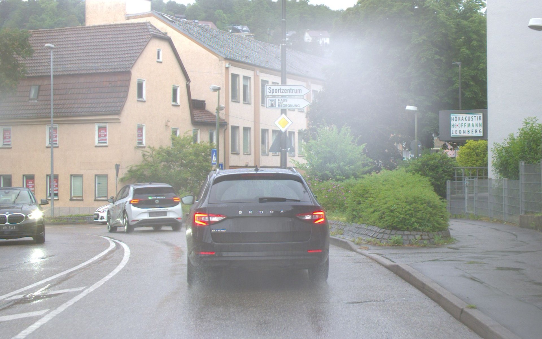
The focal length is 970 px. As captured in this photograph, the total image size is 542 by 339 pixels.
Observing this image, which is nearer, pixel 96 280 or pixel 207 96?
pixel 96 280

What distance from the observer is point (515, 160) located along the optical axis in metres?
26.6

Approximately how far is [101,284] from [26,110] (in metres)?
49.2

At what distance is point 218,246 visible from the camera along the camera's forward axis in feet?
35.9

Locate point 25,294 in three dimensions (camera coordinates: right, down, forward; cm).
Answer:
(-290, 151, 1150)

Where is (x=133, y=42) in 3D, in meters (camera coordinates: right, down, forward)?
(-8.37, -7.53, 59.55)

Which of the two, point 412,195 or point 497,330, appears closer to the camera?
point 497,330

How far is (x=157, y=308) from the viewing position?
10.4 m

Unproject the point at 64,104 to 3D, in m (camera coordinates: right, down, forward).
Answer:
(-12.40, -3.72, 58.61)

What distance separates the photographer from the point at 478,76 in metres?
59.6

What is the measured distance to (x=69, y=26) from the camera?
6360cm

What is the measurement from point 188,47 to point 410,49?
17072mm

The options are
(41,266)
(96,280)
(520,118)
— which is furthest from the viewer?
(520,118)

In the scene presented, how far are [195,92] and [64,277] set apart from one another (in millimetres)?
50225

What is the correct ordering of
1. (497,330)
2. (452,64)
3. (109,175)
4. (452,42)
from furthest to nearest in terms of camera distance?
(452,64) > (452,42) > (109,175) > (497,330)

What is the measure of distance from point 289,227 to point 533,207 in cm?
1218

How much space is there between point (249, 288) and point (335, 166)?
70.1 ft

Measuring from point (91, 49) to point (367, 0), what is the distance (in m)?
18.7

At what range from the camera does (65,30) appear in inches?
2502

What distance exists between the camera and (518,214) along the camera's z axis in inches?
923

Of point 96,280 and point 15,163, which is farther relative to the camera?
point 15,163

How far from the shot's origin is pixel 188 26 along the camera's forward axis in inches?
2744

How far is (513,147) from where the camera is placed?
88.6ft
